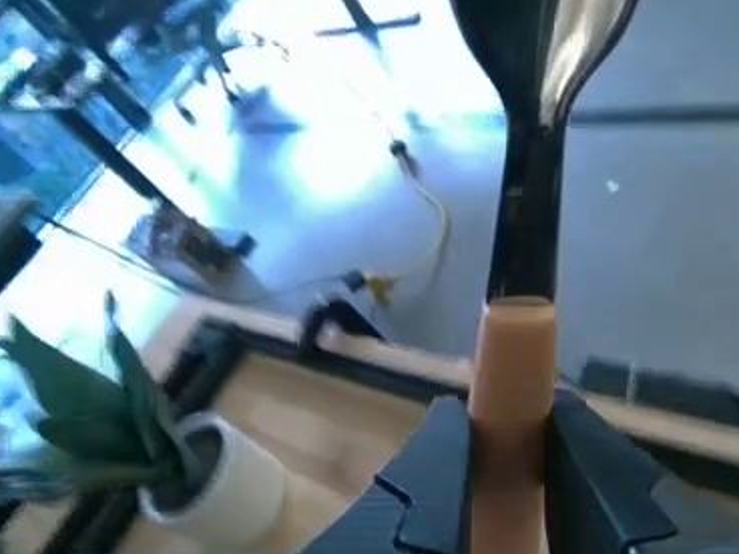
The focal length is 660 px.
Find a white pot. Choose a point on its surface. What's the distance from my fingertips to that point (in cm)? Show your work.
Where the fingertips would meet: pixel (501, 423), depth ≈ 10.9 cm
White pot: pixel (227, 518), depth ≈ 53.1 cm
Ahead = object depth - fingertip depth = 53.1 - 10.9 = 42.2 cm
Right of the fingertips ≈ -18.2 cm
Down from the fingertips ≈ 15.0 cm
Straight-line distance = √(ahead² + right² + down²) = √(42.2² + (-18.2)² + 15.0²) = 48.3 cm
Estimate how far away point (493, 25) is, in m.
0.085
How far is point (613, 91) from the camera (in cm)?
209.5
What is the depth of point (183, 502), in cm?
52.4
